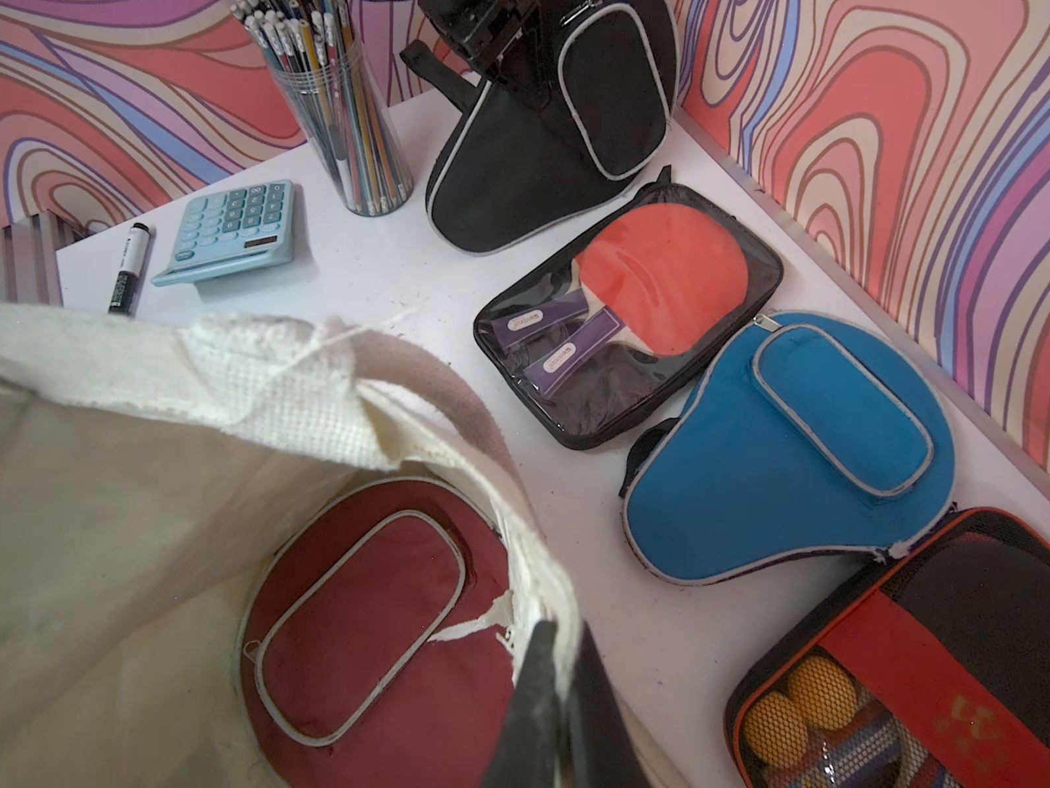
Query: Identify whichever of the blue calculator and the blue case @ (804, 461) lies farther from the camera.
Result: blue calculator
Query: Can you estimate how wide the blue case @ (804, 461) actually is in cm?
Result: 25.3
